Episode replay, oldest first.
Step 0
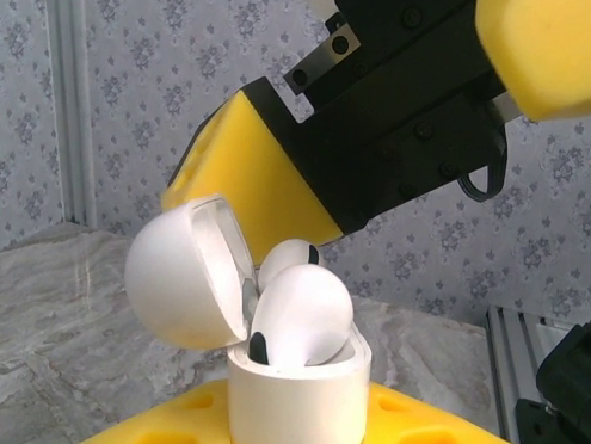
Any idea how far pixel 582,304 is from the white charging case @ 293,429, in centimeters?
74.3 centimeters
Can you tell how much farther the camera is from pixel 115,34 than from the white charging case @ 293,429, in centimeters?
68.6 centimeters
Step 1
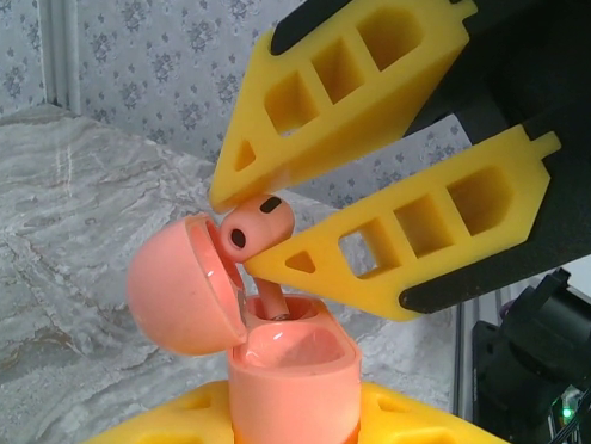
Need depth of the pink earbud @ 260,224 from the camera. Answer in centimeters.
9.8 centimeters
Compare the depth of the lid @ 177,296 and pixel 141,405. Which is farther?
pixel 141,405
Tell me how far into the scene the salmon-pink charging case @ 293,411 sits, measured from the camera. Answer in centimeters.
6.4 centimeters
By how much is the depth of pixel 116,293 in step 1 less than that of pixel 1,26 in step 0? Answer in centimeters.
19.8 centimeters
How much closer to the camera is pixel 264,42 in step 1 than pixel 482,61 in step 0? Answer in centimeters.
3.5 centimeters
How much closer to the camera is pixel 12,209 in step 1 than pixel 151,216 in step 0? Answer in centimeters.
31.0 centimeters
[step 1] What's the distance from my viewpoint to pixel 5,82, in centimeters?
72.5 centimeters
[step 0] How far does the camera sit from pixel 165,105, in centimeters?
76.3 centimeters
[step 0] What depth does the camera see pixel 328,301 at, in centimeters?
6.8 centimeters
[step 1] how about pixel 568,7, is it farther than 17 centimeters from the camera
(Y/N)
N
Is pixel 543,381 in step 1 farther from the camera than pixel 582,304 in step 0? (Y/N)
N
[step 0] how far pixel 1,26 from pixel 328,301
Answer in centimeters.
78.4 centimeters
